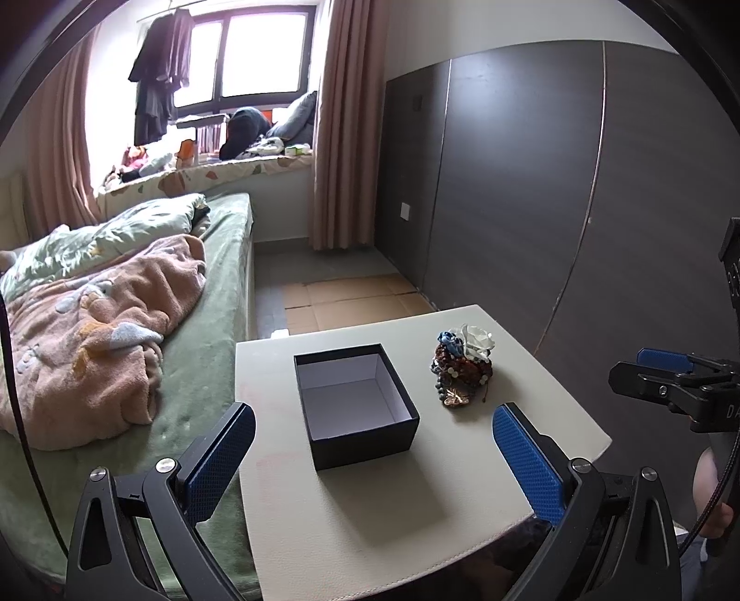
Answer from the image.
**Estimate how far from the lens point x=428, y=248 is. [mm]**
1331

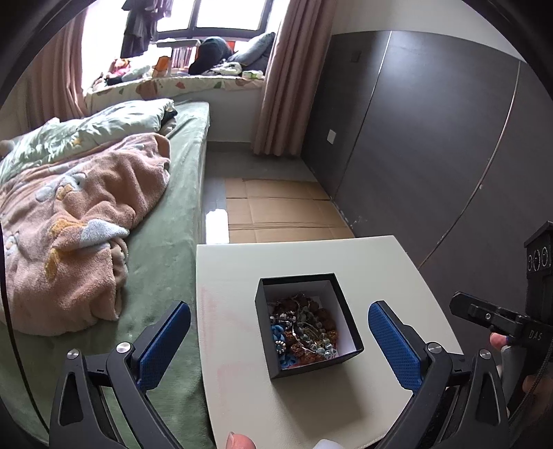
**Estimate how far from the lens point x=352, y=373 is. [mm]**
236

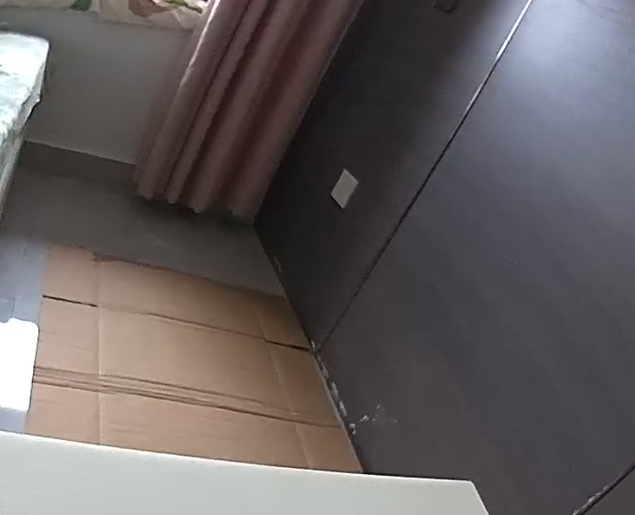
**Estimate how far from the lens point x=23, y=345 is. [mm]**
909

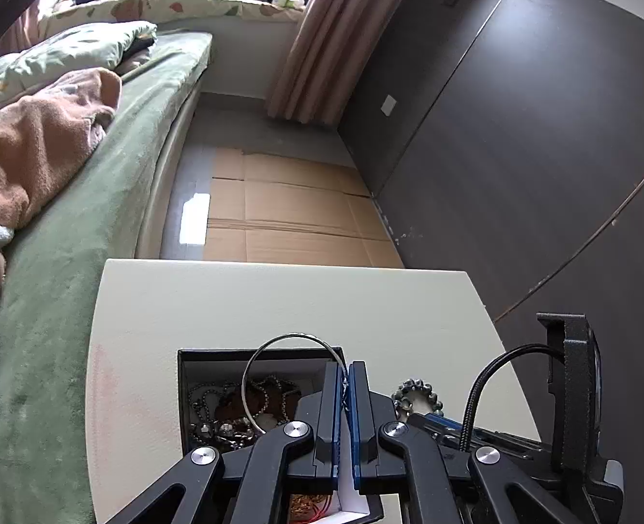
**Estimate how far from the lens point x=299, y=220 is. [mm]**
1049

